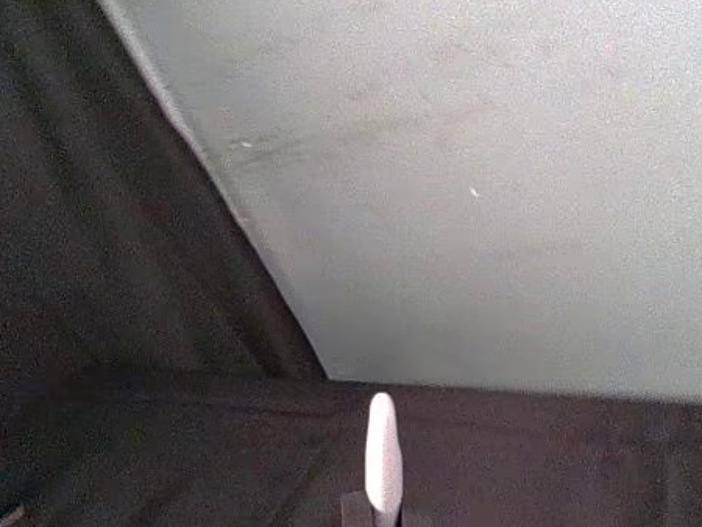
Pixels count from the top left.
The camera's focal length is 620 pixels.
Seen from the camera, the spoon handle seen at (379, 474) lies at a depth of 146 mm.
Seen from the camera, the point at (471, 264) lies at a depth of 830 mm.
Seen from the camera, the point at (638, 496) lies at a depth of 346 mm.
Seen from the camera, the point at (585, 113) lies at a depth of 642 mm.
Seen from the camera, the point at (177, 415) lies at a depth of 672 mm.
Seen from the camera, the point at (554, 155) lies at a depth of 685 mm.
